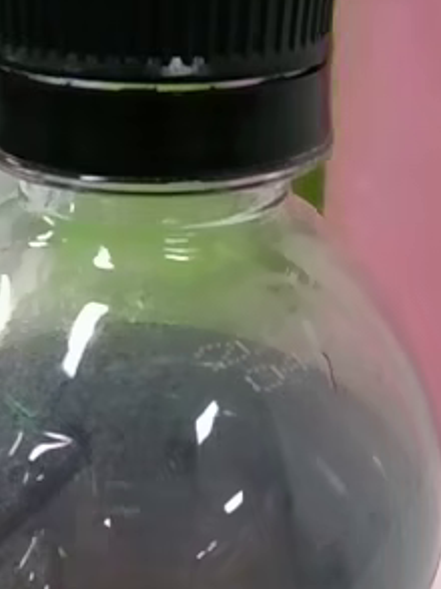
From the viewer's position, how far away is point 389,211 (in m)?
0.27

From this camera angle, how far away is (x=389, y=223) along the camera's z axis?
10.50 inches

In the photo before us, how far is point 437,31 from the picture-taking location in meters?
0.23

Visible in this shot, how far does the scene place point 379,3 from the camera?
0.801ft

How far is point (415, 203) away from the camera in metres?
0.26

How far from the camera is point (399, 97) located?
0.25 metres

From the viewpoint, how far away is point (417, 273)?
0.27 m

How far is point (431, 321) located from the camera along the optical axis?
26.9 centimetres

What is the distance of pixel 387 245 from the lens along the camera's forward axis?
27.1 centimetres
